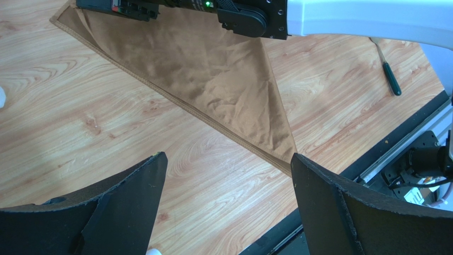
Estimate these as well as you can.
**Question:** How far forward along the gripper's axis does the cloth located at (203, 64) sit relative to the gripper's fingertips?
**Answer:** Around 265mm

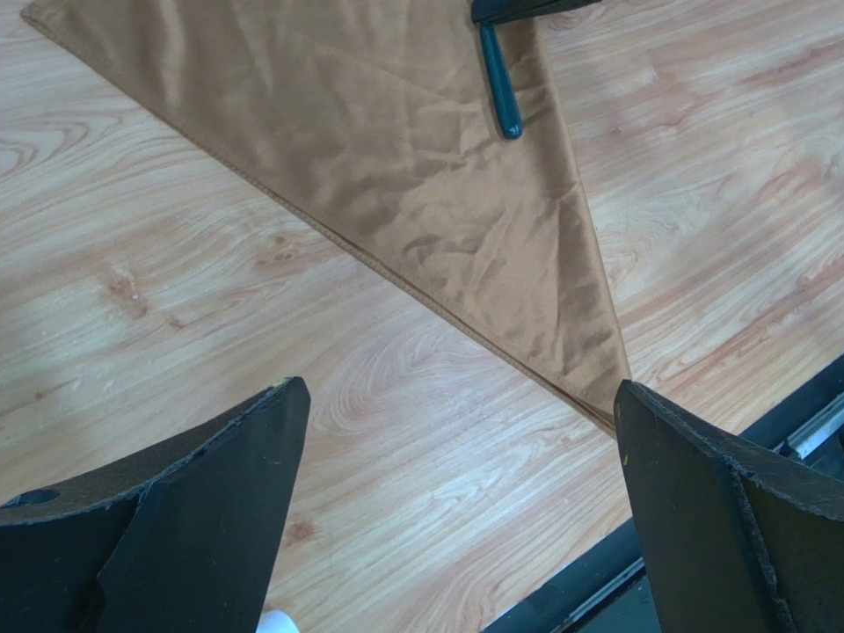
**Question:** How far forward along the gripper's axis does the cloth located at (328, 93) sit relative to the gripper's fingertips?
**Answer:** Around 279mm

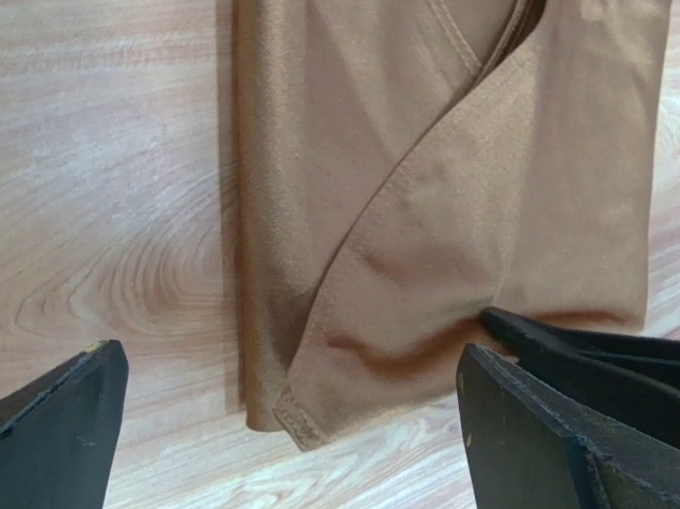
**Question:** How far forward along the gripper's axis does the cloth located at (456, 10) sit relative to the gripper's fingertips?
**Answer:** Around 151mm

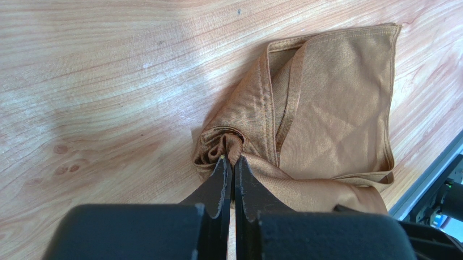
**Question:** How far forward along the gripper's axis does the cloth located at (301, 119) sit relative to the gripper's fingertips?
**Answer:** Around 56mm

